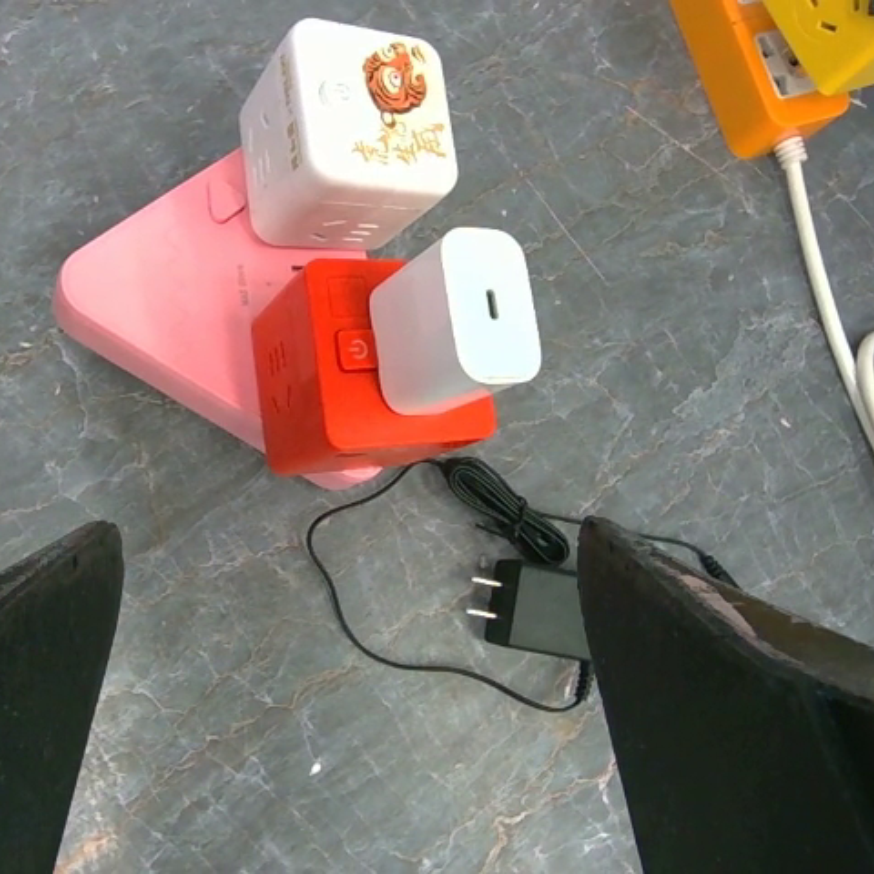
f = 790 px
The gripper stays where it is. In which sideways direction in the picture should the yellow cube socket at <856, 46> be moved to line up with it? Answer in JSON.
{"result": "left"}
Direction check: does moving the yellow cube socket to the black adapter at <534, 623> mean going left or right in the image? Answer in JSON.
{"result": "left"}
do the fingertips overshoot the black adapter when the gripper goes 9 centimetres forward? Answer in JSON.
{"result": true}
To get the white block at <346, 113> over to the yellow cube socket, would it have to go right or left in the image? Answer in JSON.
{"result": "right"}
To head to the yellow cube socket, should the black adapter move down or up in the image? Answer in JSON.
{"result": "up"}
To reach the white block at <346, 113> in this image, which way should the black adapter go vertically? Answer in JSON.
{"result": "up"}
